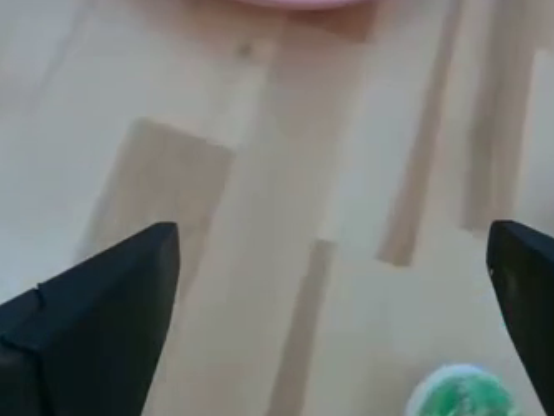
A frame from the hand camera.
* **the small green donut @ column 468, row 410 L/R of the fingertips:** right
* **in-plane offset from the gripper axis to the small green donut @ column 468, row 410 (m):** right 0.06, down 0.11
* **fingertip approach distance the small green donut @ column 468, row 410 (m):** 0.07
